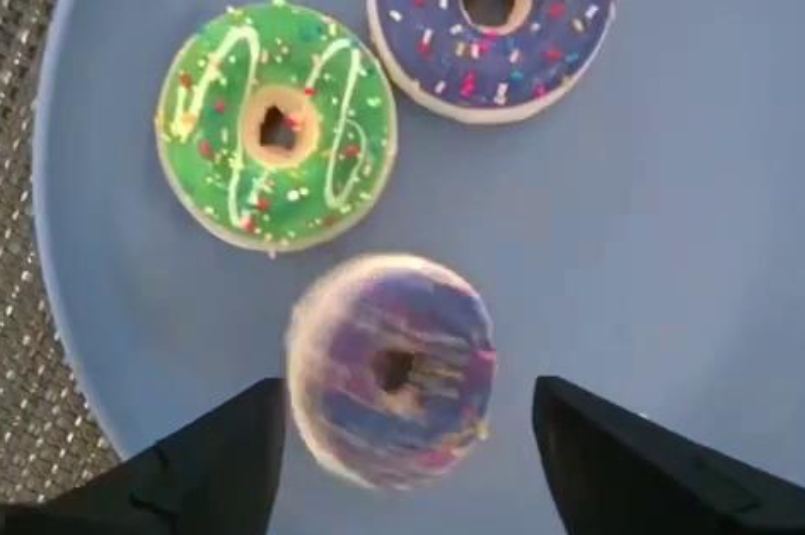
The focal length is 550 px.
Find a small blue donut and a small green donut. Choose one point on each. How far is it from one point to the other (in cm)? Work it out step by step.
Small blue donut: at (492, 53), depth ≈ 11.0 cm
Small green donut: at (277, 123), depth ≈ 11.1 cm
Difference in the image plane ≈ 4.5 cm
Depth difference = 11.1 − 11.0 = 0.1 cm
Straight-line distance = √(difference in the image plane² + depth difference²) = √(4.5² + 0.1²) = 4.5 cm
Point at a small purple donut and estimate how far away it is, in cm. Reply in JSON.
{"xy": [393, 370], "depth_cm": 11.9}
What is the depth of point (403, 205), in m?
0.127
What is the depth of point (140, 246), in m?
0.121
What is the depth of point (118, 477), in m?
0.066
